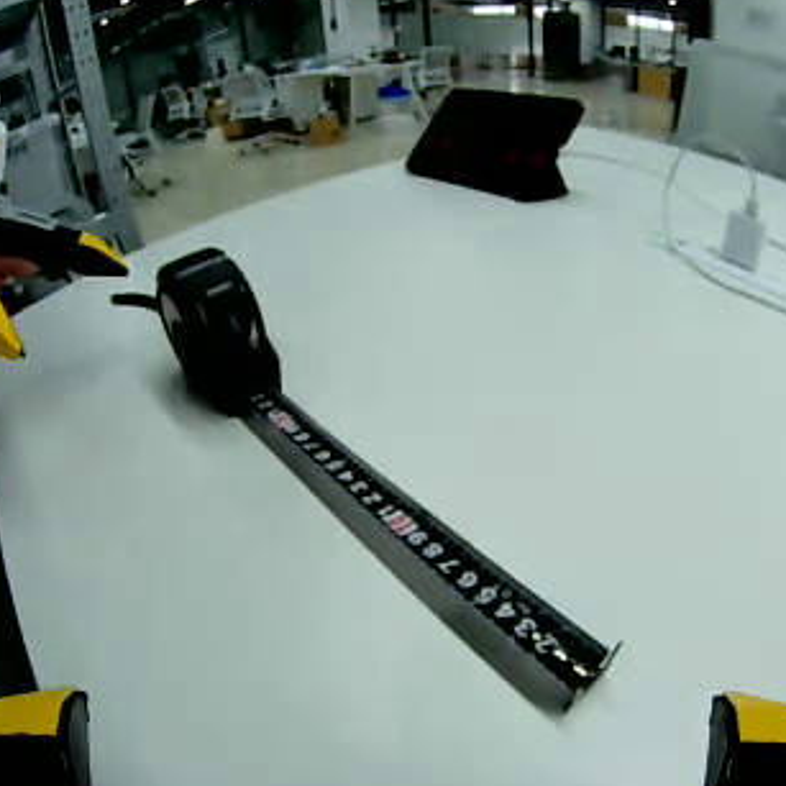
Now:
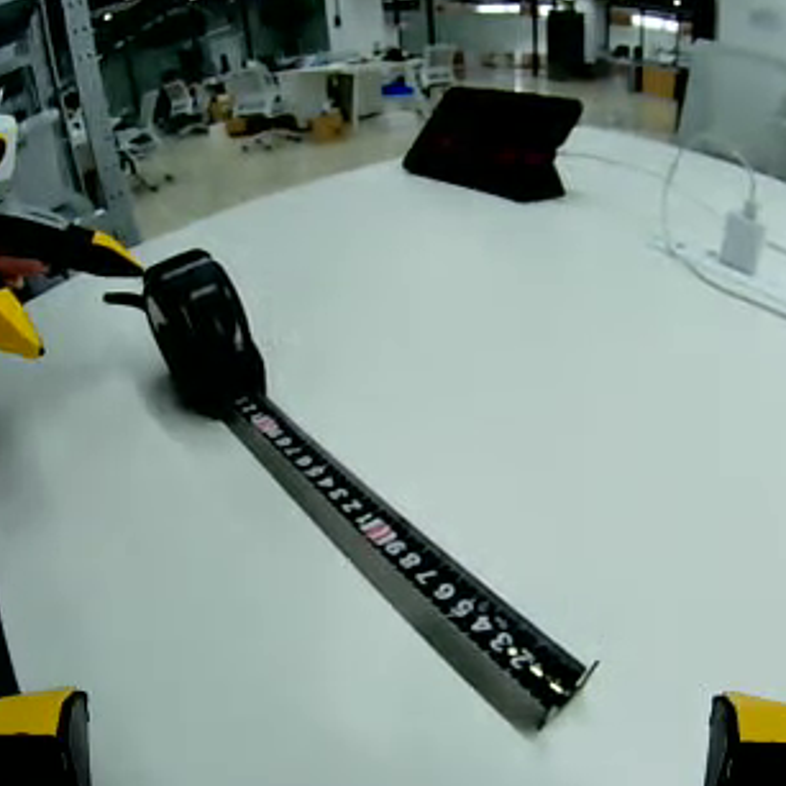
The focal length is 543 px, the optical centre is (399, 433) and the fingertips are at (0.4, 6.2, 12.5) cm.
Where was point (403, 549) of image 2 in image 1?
[425, 539]
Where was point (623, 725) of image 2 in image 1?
[641, 711]
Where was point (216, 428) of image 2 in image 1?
[231, 425]
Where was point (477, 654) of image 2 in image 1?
[502, 639]
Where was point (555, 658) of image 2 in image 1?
[578, 641]
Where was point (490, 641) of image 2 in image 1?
[514, 626]
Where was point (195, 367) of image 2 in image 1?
[209, 364]
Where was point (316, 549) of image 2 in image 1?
[333, 541]
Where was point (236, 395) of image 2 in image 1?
[252, 392]
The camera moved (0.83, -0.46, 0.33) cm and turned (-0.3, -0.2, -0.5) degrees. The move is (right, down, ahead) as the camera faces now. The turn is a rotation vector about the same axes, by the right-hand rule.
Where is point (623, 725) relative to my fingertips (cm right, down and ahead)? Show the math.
In image 1: (641, 711)
Lens distortion: too large to triangulate
Depth ~ 15.8 cm
Right of the camera ~ 7.8 cm
Down from the camera ~ 10.2 cm
Offset = (right, down, depth) - fingertips = (7.8, 10.2, 15.8) - (0.4, 6.2, 12.5) = (7.4, 4.0, 3.3) cm
Would closing now pinch that exact spot? no
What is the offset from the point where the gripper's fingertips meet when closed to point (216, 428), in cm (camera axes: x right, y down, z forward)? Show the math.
In image 1: (231, 425)
Lens distortion: too large to triangulate
Depth ~ 28.6 cm
Right of the camera ~ -10.0 cm
Down from the camera ~ -0.2 cm
Offset = (right, down, depth) - fingertips = (-10.0, -0.2, 28.6) - (0.4, 6.2, 12.5) = (-10.4, -6.4, 16.1) cm
Would closing now pinch that exact spot? no
